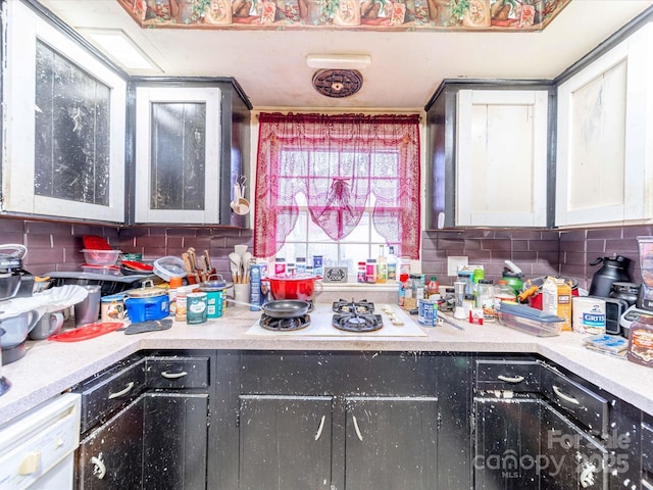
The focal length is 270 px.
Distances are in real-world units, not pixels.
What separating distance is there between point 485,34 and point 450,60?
0.19 metres

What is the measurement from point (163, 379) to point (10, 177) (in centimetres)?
97

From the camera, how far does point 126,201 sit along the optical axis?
5.23 ft

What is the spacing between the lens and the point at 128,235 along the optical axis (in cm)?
187

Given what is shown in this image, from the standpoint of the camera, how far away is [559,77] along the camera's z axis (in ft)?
4.95

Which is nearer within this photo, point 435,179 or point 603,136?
point 603,136

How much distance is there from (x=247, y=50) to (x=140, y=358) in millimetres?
1526

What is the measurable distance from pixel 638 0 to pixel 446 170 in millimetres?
894

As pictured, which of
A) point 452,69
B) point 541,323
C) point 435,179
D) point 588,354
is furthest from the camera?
point 435,179

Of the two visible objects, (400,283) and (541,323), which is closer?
(541,323)

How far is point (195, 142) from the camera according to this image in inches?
62.3

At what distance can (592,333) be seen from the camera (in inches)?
49.0

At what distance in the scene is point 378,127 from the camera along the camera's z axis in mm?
1882

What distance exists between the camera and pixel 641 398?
777mm

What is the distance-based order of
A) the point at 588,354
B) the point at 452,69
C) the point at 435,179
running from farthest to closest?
the point at 435,179, the point at 452,69, the point at 588,354

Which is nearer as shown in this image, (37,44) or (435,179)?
(37,44)

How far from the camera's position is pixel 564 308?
1.31 metres

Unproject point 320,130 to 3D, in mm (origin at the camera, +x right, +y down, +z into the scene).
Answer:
(-39, -792, 1881)

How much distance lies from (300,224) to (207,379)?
114cm

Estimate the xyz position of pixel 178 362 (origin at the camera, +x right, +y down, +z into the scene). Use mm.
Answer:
(-646, 513, 1187)

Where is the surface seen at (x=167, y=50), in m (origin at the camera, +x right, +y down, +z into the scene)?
(-0.80, -0.99, 1.38)

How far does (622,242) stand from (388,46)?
157 cm

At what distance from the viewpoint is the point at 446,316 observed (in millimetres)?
1525
